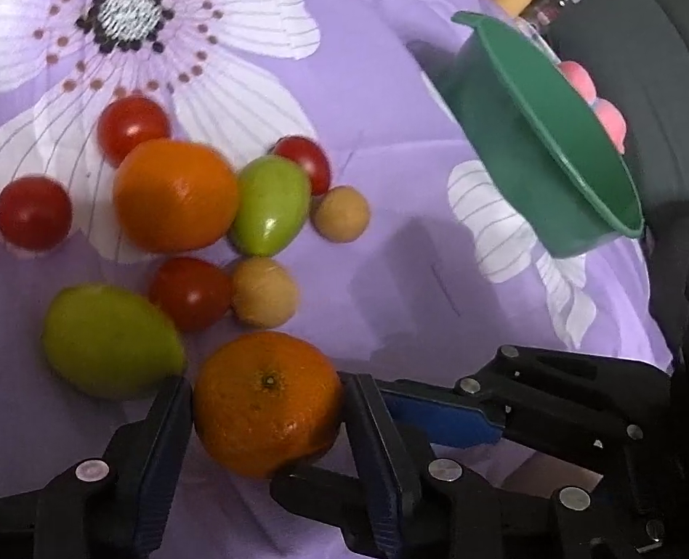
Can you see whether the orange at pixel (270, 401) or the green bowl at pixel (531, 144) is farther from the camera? The green bowl sits farther back.
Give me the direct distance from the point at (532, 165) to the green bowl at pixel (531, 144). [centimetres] I get 1.3 cm.
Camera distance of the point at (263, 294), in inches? That's 6.1 in.
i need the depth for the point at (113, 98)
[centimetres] I'd say 16.9 cm.
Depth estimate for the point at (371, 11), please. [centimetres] 28.4 cm or so.
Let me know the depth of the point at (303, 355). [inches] Looks like 4.6 in.
